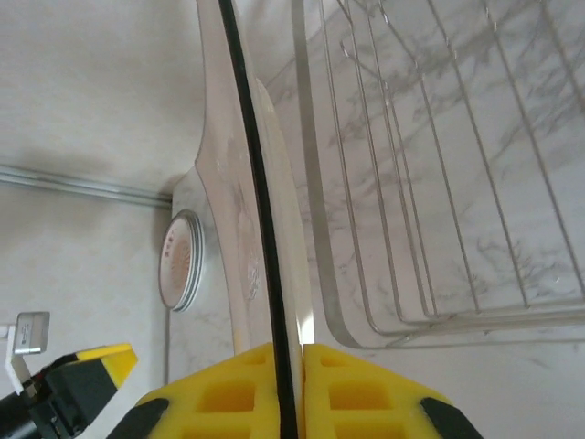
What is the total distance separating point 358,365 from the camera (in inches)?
3.03

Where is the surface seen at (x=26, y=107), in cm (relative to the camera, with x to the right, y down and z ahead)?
(-41.8, -18.1, 56.1)

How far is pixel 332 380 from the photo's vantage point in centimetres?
7.1

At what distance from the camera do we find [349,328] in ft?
1.197

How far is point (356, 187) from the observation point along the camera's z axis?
38.5 cm

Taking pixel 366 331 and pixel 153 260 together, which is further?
pixel 153 260

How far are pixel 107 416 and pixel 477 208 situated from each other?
2.631 ft

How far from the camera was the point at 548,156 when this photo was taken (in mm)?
242

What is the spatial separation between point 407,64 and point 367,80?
0.050m

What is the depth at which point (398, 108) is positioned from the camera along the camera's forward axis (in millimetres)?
353

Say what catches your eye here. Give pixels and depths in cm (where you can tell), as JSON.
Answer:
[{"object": "small round plate", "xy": [179, 261], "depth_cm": 70.7}, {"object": "wire rack", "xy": [346, 183]}]

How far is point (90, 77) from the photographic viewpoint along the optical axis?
20.22 inches

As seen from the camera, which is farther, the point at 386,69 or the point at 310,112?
the point at 310,112

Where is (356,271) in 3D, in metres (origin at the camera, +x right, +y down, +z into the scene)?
(0.065, 0.050, 0.369)

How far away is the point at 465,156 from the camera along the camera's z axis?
28.9 centimetres

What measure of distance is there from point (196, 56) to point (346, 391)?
1.715 ft

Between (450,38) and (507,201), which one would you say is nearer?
(507,201)

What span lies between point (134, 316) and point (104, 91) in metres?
0.504
